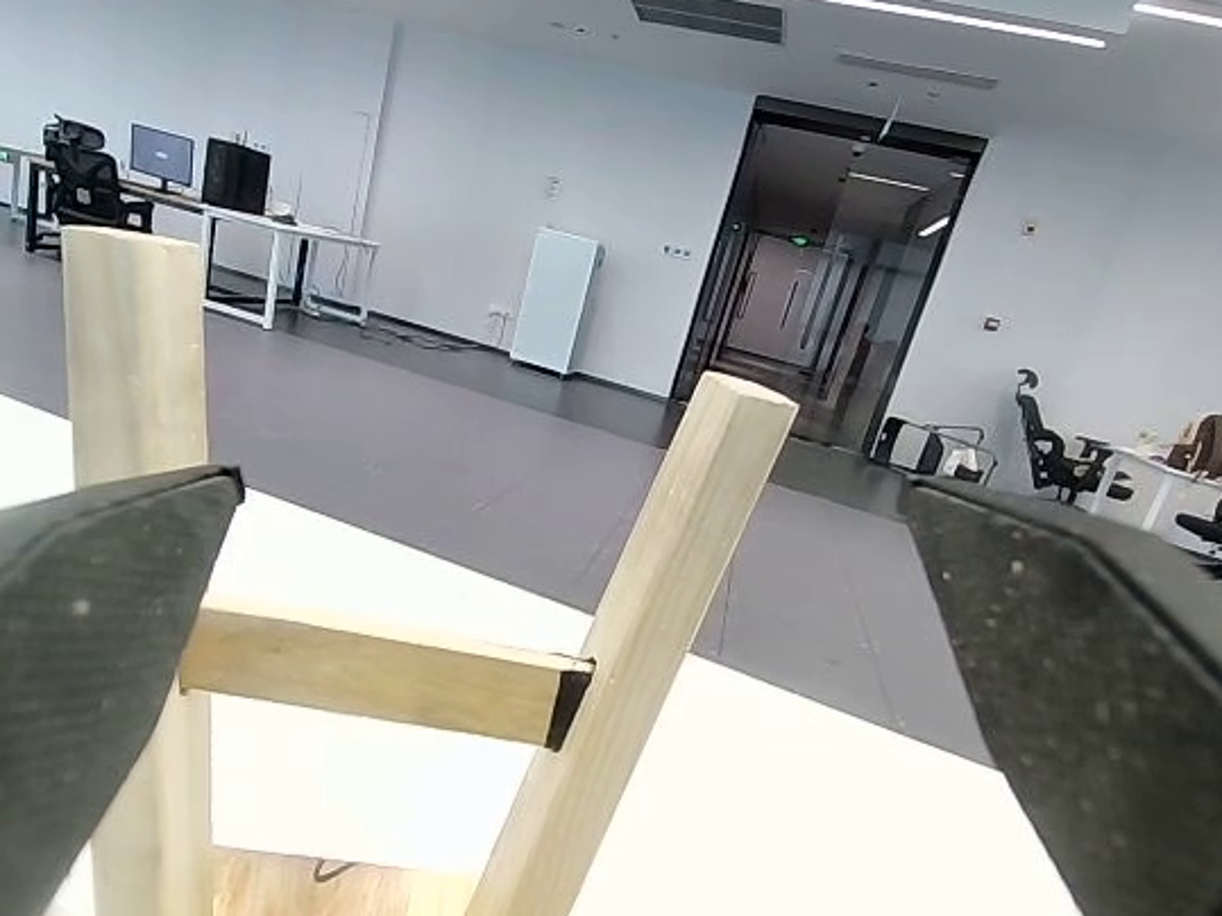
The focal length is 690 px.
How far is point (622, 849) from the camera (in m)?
0.314
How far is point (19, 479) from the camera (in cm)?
50.0
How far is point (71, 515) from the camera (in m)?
0.064
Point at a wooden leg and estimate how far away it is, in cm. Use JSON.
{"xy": [733, 427], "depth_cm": 18.0}
